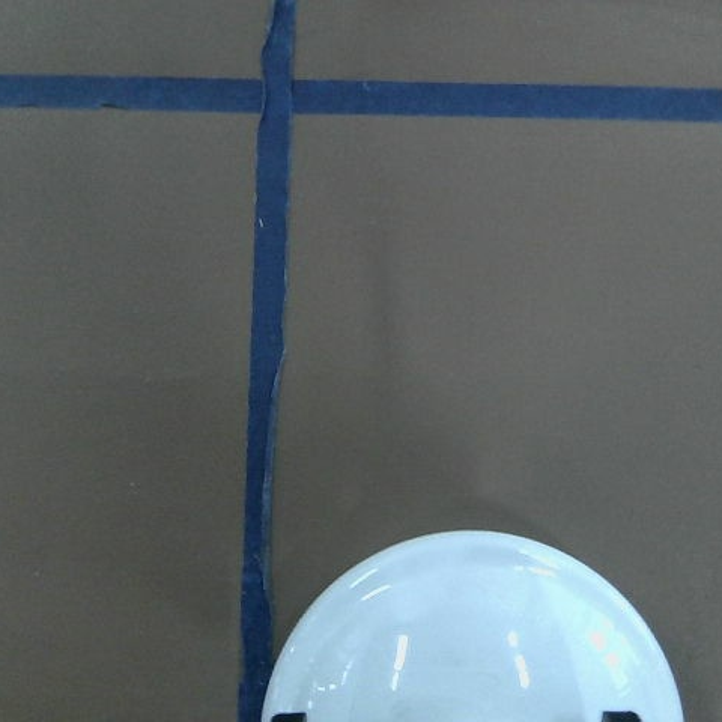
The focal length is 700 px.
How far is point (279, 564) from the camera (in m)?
0.197
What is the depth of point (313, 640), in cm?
18.2
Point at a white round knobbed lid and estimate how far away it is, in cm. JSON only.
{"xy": [456, 624], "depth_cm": 18.7}
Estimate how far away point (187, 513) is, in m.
0.198
